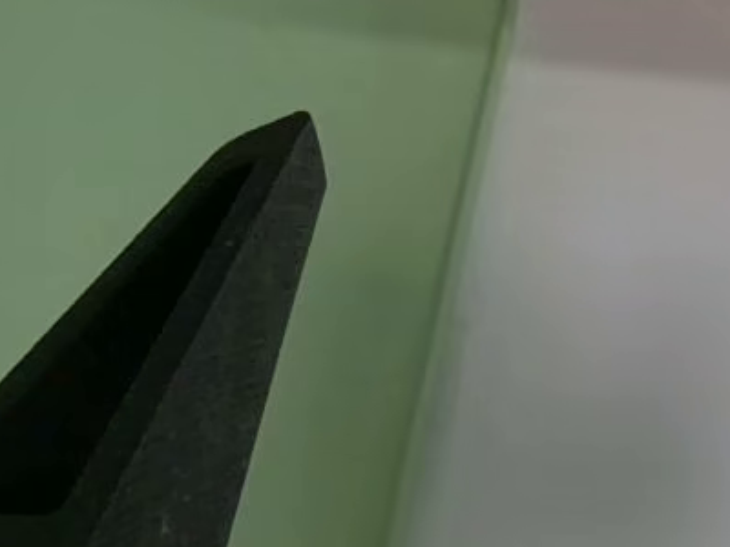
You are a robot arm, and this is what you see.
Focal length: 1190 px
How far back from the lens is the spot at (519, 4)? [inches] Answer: Maybe 14.2 inches.
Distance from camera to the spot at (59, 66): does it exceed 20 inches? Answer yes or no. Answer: No
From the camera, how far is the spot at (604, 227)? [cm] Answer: Roughly 33.3 centimetres from the viewpoint.
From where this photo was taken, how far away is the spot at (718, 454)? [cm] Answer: Close to 30.2 centimetres.
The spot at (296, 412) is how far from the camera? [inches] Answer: Estimated at 13.0 inches.
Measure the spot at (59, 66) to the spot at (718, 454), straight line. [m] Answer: That's roughly 0.230 metres.
